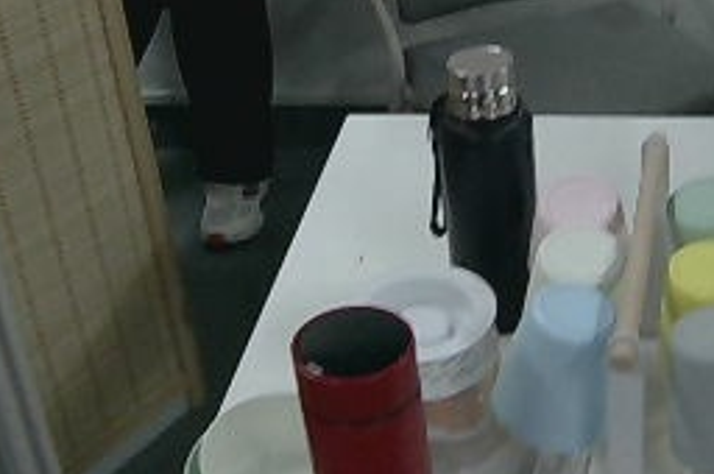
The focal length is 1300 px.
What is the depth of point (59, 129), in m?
1.633
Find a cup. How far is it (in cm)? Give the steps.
Pixel: (548, 400)
Edge pixels: (544, 453), (558, 286)
Size in pixels = √((558 - 544)² + (453 - 286)²) = 168 px
Actual size ≈ 10.1 cm
Distance = focal length · actual size / size in pixels = 1300 · 10.1 / 168 = 78.2 cm
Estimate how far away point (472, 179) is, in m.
0.941
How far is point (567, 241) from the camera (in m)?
0.840
